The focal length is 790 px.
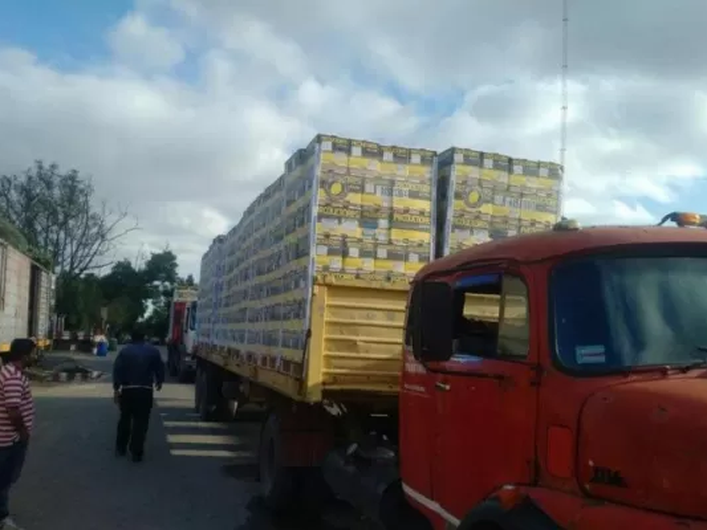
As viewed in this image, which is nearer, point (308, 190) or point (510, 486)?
point (510, 486)

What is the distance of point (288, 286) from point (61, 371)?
65.4 feet

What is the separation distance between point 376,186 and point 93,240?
47177 millimetres

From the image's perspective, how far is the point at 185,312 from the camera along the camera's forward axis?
86.6 feet

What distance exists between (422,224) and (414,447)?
2561mm

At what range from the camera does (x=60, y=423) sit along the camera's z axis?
13966 millimetres

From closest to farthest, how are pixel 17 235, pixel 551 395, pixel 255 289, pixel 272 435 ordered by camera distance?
pixel 551 395
pixel 272 435
pixel 255 289
pixel 17 235

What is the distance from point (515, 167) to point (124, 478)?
584 centimetres

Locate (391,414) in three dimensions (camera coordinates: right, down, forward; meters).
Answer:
(0.33, 1.27, 6.74)

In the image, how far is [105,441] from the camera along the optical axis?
12.0 meters

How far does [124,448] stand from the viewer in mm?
10837

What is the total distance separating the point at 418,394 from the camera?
4691mm

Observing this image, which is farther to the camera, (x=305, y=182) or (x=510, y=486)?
(x=305, y=182)

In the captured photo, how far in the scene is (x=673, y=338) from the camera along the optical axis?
3.19 metres

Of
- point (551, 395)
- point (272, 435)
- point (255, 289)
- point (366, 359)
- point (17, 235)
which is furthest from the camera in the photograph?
point (17, 235)

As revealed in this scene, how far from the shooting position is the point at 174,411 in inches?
657

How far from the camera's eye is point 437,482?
4306 millimetres

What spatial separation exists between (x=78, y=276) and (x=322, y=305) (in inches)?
1885

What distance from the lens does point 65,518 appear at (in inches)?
290

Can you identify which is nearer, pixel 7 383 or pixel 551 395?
pixel 551 395

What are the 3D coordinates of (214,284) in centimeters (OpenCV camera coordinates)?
(-259, 36, 1470)

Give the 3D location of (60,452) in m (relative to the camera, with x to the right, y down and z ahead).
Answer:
(-4.08, 2.61, 10.97)

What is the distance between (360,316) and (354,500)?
1463 mm
